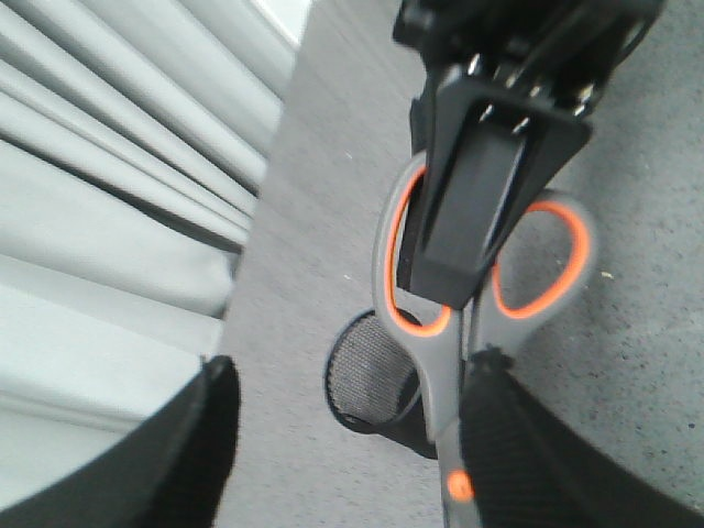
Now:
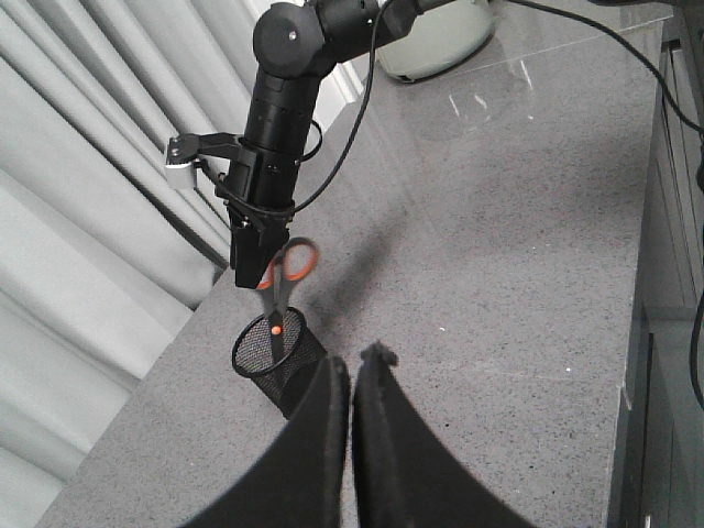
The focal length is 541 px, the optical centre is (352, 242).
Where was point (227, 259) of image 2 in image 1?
[243, 242]
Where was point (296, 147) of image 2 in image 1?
moved
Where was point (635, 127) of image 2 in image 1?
out of view
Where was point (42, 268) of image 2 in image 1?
[10, 340]
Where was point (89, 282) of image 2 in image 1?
[81, 334]
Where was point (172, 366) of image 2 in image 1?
hidden
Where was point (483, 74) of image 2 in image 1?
out of view
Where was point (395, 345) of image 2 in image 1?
hidden
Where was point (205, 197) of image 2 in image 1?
[189, 172]
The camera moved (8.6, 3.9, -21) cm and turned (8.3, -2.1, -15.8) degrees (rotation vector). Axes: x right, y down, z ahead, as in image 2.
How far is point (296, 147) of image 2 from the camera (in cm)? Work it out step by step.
In image 1: it moved, so can't triangulate
Depth ~ 48.6 cm
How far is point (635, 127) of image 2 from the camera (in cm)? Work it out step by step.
In image 1: out of view, so can't triangulate
Depth ~ 70.3 cm
